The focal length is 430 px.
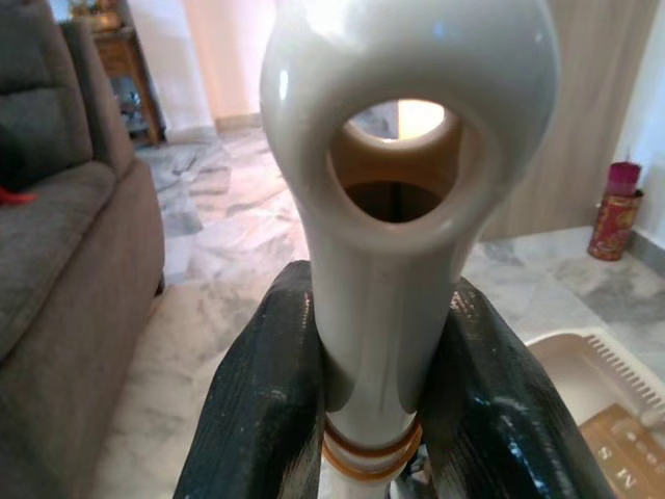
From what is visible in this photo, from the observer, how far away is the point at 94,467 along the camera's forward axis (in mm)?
817

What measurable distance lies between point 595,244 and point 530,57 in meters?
1.503

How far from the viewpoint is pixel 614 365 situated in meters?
0.491

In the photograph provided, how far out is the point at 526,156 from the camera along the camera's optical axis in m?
0.067

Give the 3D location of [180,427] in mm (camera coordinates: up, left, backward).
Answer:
(-413, 356, -962)

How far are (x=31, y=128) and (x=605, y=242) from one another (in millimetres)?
1552

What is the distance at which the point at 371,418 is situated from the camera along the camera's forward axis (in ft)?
0.253

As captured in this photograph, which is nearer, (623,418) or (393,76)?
(393,76)

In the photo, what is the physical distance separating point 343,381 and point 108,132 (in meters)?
1.179

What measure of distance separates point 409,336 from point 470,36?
0.043m

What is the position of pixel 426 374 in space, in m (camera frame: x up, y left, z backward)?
(-0.022, -0.016, -0.073)

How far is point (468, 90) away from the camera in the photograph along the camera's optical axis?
62mm

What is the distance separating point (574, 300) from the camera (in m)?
1.194

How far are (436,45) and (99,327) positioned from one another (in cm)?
94.8

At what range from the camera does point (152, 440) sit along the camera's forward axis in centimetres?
94.3

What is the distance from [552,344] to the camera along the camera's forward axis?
0.522 m

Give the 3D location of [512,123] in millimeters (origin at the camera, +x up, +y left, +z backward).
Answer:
(19, -27, -64)

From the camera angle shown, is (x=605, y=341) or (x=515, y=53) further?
(x=605, y=341)

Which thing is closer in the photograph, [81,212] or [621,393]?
[621,393]

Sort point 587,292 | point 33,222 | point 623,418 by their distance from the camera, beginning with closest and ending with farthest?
1. point 623,418
2. point 33,222
3. point 587,292

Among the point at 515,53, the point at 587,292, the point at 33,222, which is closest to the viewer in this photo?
the point at 515,53

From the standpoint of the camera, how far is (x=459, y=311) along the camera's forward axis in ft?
0.232

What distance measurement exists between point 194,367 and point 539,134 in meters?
1.174
